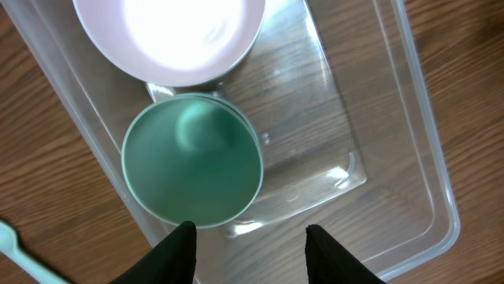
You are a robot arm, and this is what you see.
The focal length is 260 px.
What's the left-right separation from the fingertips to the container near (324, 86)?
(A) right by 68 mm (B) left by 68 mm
(A) right by 68 mm
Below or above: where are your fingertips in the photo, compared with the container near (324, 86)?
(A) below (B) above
(A) below
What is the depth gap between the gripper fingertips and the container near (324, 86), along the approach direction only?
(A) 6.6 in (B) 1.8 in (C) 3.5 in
(A) 6.6 in
